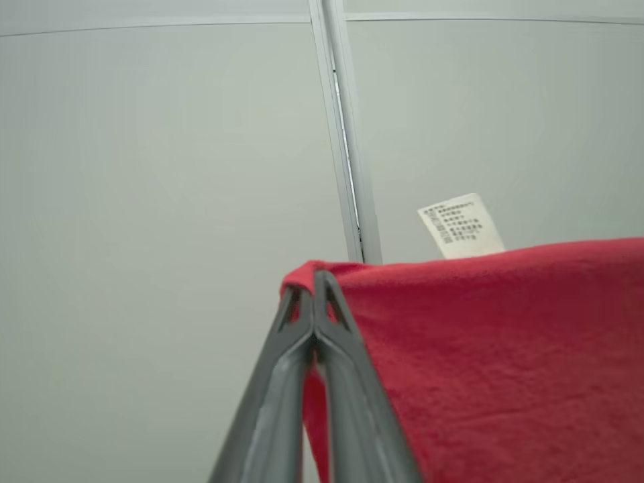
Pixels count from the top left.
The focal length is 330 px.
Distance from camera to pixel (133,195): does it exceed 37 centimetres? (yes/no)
Yes.
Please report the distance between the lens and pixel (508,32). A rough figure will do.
I'd estimate 81 centimetres.
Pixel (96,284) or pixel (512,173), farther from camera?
Pixel (512,173) is farther.
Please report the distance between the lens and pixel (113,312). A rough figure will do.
Somewhere near 61 centimetres.
